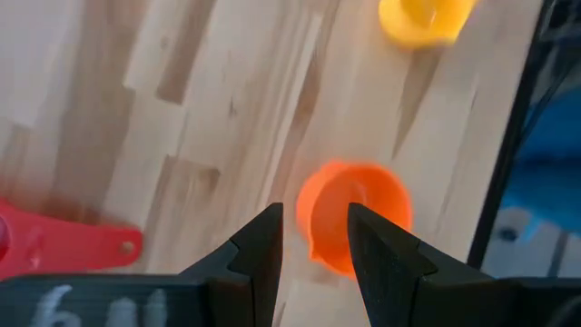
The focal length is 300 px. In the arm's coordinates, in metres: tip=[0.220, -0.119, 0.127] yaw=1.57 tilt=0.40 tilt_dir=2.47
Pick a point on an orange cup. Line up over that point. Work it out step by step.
Orange cup: pixel (372, 189)
Spot straight below the gripper: (261, 182)
Error right in the picture ≈ 0.095 m
Error up in the picture ≈ -0.007 m
Picture right, in the arm's axes = (cos(yaw), sin(yaw)) = (cos(1.57), sin(1.57)) = (0.001, 1.000)
Picture up, in the arm's axes = (-sin(yaw), cos(yaw)) = (-1.000, 0.001)
Move = error right * picture right + error up * picture up = 0.095 * (0.001, 1.000) + (-0.007) * (-1.000, 0.001) = (0.007, 0.095) m
Target = tip + move = (0.220, -0.119) + (0.007, 0.095) = (0.227, -0.024) m
Length of the move = sqrt(0.007^2 + 0.095^2) = 0.095 m
Lined up before moving (within 0.02 m)? 0.095 >= 0.02, so no
